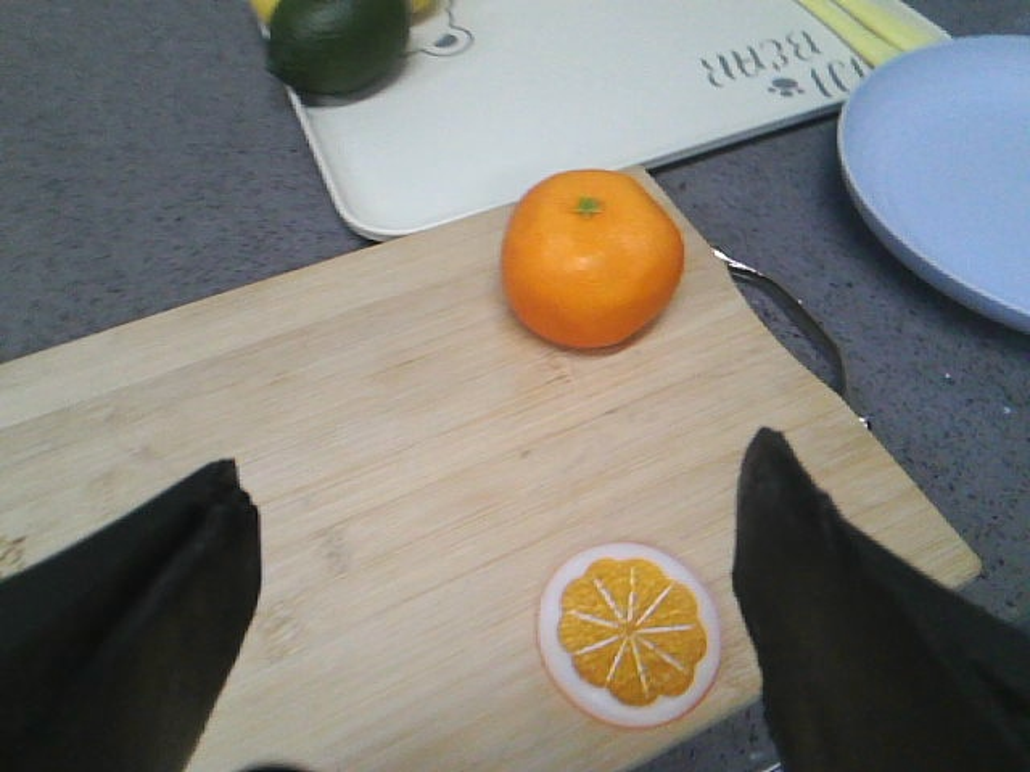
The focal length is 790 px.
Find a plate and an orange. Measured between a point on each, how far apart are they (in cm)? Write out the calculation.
Plate: pixel (935, 127), depth ≈ 43.0 cm
Orange: pixel (591, 253), depth ≈ 29.7 cm
Offset across the image ≈ 21.5 cm
Depth offset = 43.0 - 29.7 = 13.3 cm
Total distance = √(offset across the image² + depth offset²) = √(21.5² + 13.3²) = 25.3 cm
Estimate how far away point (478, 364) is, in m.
0.327
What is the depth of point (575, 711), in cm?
24.4
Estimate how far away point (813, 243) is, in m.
0.388
